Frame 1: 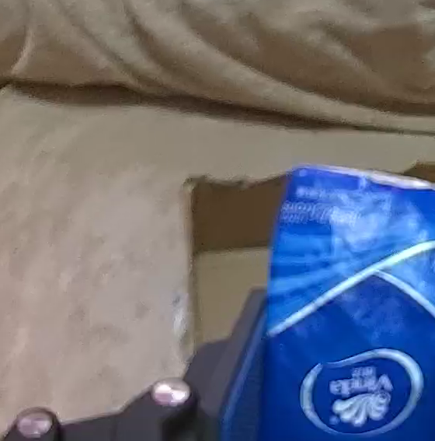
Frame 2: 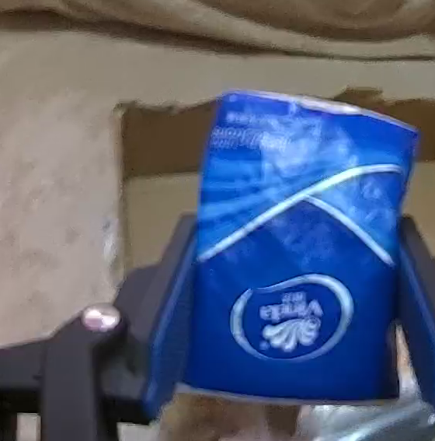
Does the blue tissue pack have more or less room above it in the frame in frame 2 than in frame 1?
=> Less.
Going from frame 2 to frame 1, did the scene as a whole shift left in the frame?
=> No.
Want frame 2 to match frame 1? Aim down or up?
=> Up.
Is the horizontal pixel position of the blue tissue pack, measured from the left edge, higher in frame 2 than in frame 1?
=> No.
